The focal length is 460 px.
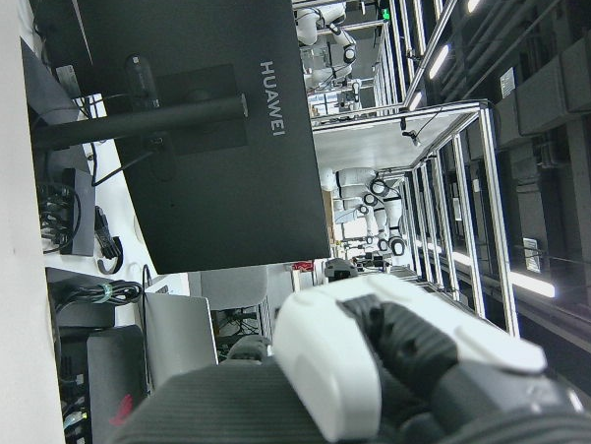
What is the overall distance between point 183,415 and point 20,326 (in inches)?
19.91

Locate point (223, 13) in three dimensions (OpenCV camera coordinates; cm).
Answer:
(-10.3, -29.8, 65.6)

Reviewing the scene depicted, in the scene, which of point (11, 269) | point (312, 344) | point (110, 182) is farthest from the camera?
point (110, 182)

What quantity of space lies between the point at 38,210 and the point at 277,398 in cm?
63.2

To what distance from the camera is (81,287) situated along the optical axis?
2.186 feet

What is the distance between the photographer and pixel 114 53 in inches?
27.80

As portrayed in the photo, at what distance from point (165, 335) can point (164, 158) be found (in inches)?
13.70

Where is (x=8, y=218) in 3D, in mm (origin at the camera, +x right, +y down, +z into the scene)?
(-319, -4, 507)

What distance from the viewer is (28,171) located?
1.791 ft

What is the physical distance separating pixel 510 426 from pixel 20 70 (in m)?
0.648

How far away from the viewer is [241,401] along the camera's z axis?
0.096 metres

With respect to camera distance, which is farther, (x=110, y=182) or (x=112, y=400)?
(x=110, y=182)

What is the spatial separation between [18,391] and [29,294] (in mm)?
106

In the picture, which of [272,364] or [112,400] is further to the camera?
[112,400]

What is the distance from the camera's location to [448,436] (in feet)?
0.255

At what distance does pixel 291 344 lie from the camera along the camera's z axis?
0.320ft

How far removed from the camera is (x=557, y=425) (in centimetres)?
6.7

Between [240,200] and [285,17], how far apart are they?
0.921 feet

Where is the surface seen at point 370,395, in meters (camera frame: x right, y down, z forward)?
(0.013, 0.031, 0.080)

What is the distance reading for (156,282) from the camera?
1019 mm

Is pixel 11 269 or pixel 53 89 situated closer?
pixel 11 269

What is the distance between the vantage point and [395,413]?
91 millimetres

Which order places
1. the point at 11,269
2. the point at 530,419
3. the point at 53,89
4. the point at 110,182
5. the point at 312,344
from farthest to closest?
the point at 110,182
the point at 53,89
the point at 11,269
the point at 312,344
the point at 530,419
